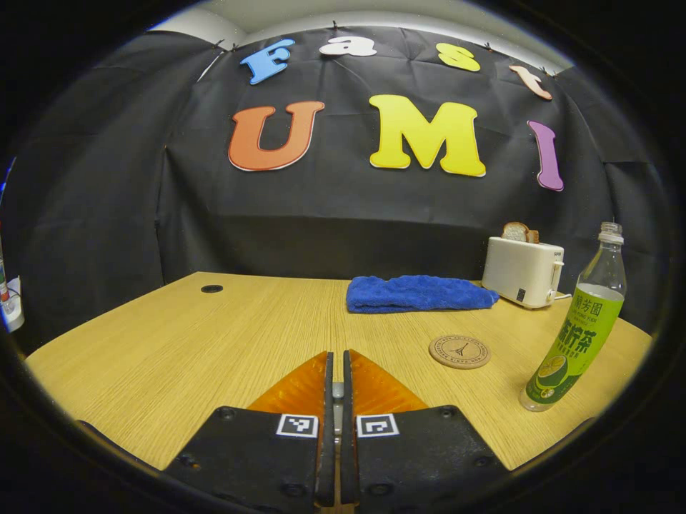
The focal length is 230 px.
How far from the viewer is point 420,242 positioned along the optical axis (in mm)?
566

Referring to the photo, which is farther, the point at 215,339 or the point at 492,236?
the point at 492,236

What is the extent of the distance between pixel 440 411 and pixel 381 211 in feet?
1.778

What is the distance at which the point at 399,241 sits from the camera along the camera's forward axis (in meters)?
0.571

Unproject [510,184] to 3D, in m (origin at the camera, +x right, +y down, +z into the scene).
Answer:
(0.496, -0.246, 0.509)

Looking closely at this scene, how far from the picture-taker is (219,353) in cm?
22.6

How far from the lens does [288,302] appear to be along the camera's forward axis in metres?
0.427

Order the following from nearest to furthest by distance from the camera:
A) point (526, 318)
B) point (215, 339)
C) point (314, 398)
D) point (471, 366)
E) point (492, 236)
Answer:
1. point (314, 398)
2. point (471, 366)
3. point (215, 339)
4. point (526, 318)
5. point (492, 236)

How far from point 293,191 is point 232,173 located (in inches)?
8.46

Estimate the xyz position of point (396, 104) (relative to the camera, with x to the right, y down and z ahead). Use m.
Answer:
(0.164, -0.523, 0.530)

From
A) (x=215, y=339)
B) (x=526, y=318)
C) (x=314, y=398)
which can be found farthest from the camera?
(x=526, y=318)

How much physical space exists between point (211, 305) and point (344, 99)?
73.3cm

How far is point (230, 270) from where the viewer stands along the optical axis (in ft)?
2.046

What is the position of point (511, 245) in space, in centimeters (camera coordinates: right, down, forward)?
(38.1, -3.1, 41.5)

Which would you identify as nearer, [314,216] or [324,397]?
[324,397]

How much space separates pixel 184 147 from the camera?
561mm

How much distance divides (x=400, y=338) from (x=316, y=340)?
0.387 ft

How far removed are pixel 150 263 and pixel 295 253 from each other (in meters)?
0.506

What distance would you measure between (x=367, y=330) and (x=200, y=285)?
42.0 centimetres

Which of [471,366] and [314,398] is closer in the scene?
[314,398]

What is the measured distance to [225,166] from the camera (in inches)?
22.98

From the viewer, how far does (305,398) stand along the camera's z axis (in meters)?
0.086

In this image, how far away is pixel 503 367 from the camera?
198 millimetres
